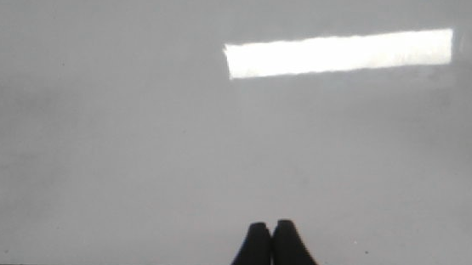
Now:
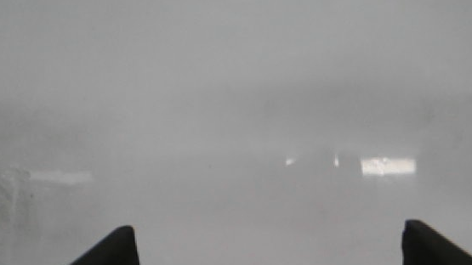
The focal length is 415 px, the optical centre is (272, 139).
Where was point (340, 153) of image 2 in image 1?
[321, 119]
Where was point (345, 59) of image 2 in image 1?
[325, 30]
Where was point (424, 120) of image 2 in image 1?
[408, 85]
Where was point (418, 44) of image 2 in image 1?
[397, 16]
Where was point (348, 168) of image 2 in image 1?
[329, 134]
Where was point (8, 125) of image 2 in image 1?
out of view
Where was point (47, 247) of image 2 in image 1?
out of view
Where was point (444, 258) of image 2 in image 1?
on the gripper
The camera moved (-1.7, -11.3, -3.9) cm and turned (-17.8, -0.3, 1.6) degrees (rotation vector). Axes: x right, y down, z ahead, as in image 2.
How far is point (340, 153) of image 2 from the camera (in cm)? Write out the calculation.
Match in image 1: (321, 119)
Lens distortion: small
Without the rotation = (321, 119) rotated by (17.8, 0.3, -1.6) degrees = (324, -18)
Parallax in y = -18 - 153 = -171 px
Pixels from centre = -18 - 139 = -157 px
Depth = (focal length * move down - pixels from centre * move ahead) / parallax = (415 * (-11.3) - (-157) * (-3.9)) / (-171) = (-4689.5 - 612.3) / (-171) = -5301.8 / (-171) = 31.0 cm
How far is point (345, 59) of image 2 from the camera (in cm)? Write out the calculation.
Match in image 1: (325, 30)
Lens distortion: small
Without the rotation = (325, 30) rotated by (17.8, 0.3, -1.6) degrees = (330, -128)
Parallax in y = -128 - 59 = -187 px
Pixels from centre = -128 - 139 = -267 px
Depth = (focal length * move down - pixels from centre * move ahead) / parallax = (415 * (-11.3) - (-267) * (-3.9)) / (-187) = (-4689.5 - 1041.3) / (-187) = -5730.8 / (-187) = 30.6 cm
